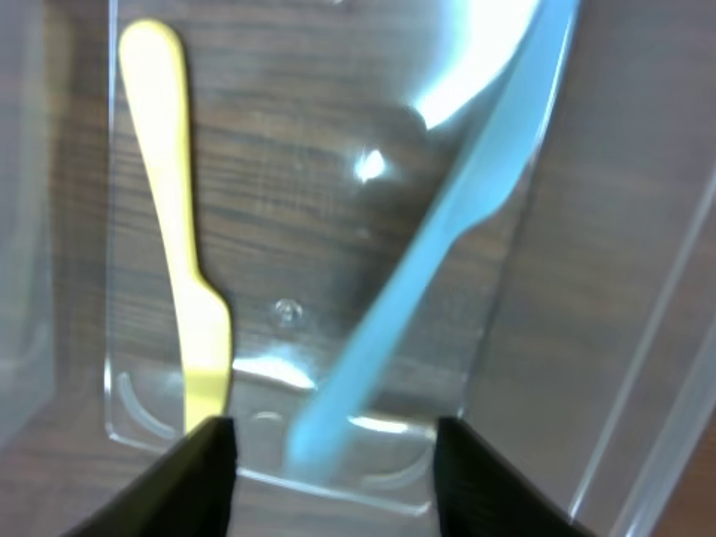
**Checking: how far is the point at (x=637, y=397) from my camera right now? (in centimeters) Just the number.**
19.8

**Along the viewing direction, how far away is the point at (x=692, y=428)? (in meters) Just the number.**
0.200

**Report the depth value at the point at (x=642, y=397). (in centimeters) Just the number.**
19.8

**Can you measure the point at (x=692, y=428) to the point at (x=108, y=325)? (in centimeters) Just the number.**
24.7

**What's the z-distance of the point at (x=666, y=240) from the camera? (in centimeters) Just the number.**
17.9

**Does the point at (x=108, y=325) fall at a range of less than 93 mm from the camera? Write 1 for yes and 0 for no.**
0

